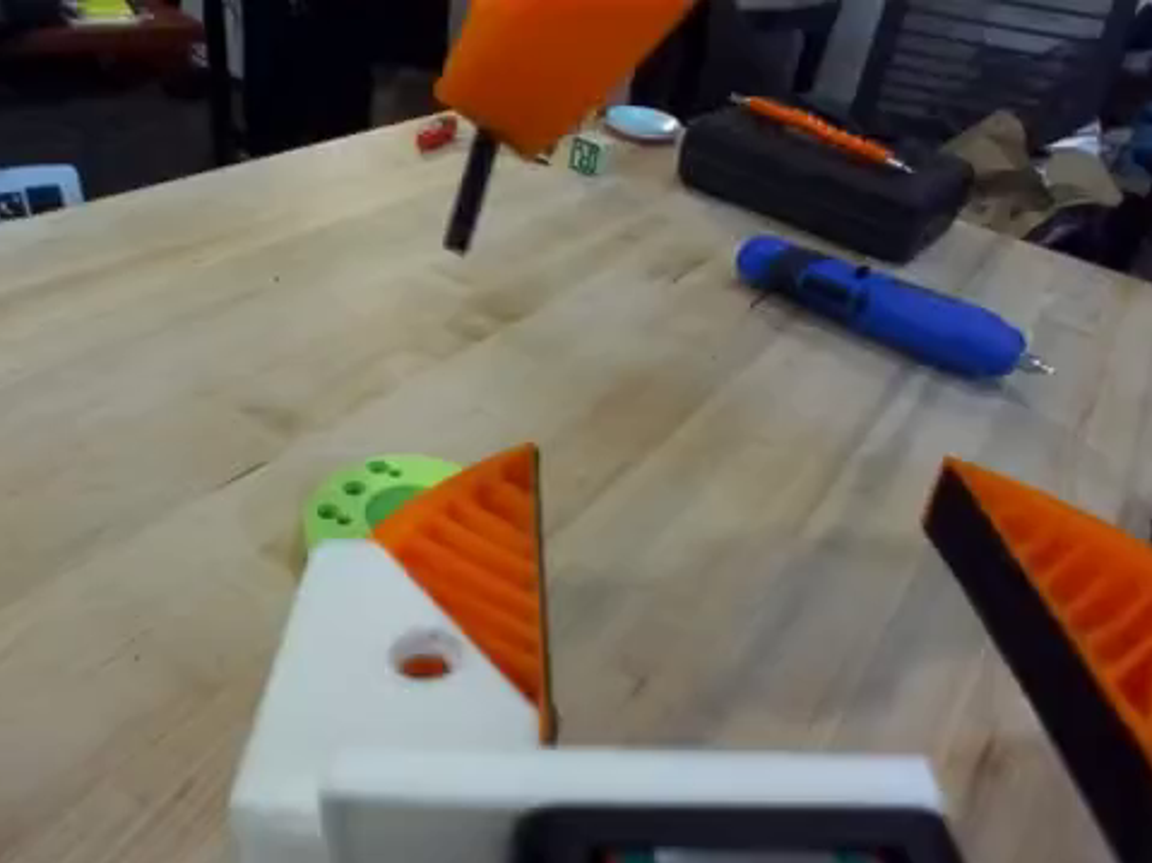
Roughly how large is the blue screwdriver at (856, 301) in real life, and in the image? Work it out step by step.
True span ≈ 23.9 cm
Endpoints: (736, 259), (1052, 369)
Apparent span = √((1052 - 736)² + (369 - 259)²) = 335 px
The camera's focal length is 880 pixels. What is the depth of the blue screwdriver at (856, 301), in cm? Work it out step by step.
Distance = focal length × true span / apparent span = 880 × 23.9 / 335 = 62.8 cm
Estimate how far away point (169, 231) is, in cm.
61.3
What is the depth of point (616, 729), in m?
0.335
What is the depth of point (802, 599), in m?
0.406
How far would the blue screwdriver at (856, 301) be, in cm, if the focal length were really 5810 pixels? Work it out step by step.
Distance = focal length × true span / apparent span = 5810 × 23.9 / 335 = 414.5 cm
